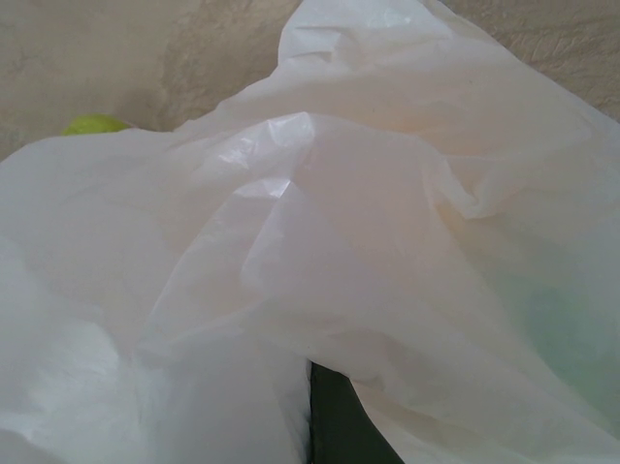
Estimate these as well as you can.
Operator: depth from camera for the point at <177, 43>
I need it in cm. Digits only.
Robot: 33.9
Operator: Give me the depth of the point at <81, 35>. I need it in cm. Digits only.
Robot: 42.0
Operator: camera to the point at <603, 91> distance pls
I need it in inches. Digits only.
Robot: 7.2
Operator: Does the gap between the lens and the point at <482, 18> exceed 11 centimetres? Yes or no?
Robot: yes
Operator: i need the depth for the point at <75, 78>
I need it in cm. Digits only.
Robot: 41.9
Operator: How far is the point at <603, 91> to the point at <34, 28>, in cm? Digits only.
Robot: 60.3
